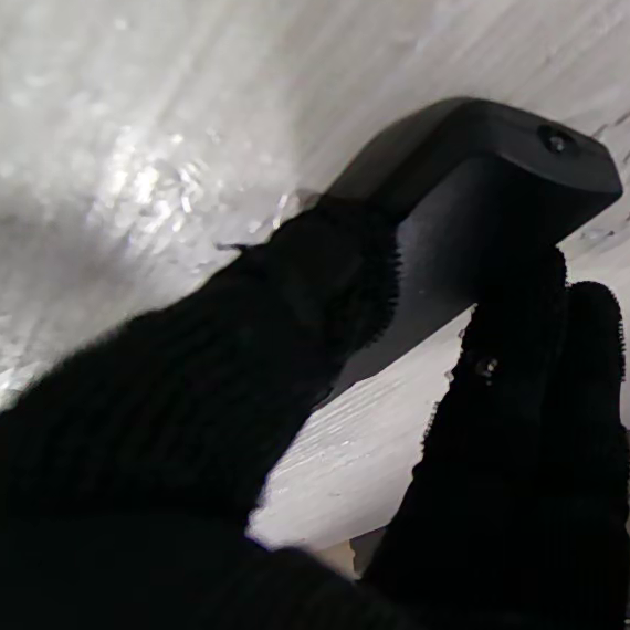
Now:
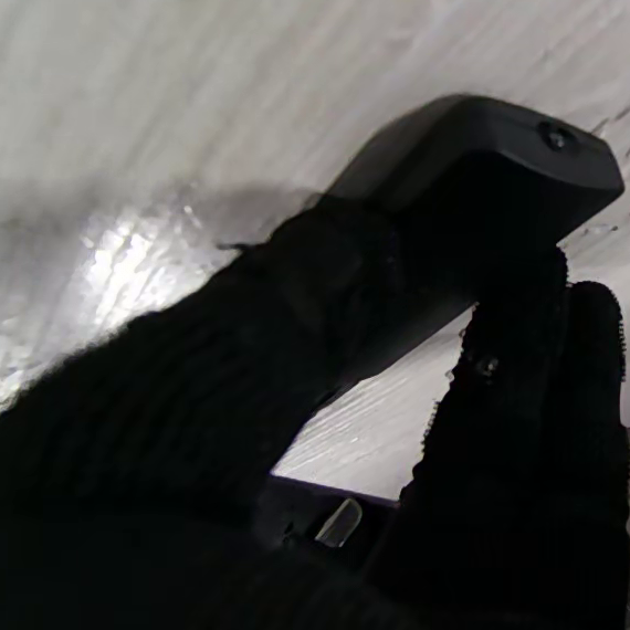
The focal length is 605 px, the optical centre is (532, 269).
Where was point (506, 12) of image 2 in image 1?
[509, 17]
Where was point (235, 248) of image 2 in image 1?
[234, 248]
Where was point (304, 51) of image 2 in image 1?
[307, 52]
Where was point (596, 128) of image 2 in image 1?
[596, 133]
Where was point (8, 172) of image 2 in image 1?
[6, 169]
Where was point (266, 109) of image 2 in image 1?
[268, 110]
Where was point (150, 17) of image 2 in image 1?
[155, 15]
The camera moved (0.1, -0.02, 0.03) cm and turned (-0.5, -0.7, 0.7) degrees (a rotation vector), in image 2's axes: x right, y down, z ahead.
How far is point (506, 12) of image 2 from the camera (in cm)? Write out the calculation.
In image 1: (509, 17)
Lens distortion: small
Without the rotation = (509, 17) rotated by (0.5, 0.7, -0.7) degrees = (513, 11)
Disparity in x = 513 - 506 = 7 px, too small to triangulate
Depth by eye: about 8.0 cm
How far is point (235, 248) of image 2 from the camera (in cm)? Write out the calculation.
In image 1: (234, 248)
Lens distortion: small
Without the rotation = (234, 248) rotated by (0.5, 0.7, -0.7) degrees = (243, 246)
Disparity in x = 243 - 235 = 8 px, too small to triangulate
Depth by eye: about 11.1 cm
